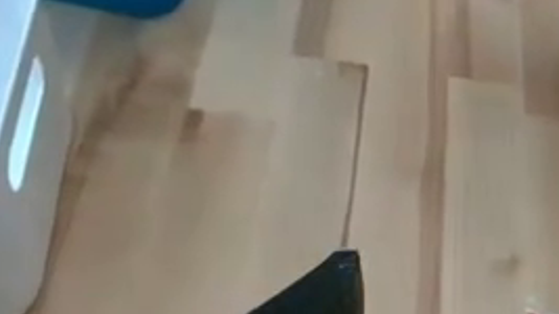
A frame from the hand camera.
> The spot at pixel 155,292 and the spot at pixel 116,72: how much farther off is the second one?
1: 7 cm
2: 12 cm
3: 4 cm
1
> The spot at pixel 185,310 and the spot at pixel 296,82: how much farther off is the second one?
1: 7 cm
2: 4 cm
1
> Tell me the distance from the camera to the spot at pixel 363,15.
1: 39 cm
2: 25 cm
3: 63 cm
1
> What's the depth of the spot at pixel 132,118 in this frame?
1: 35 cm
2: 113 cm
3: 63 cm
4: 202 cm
1
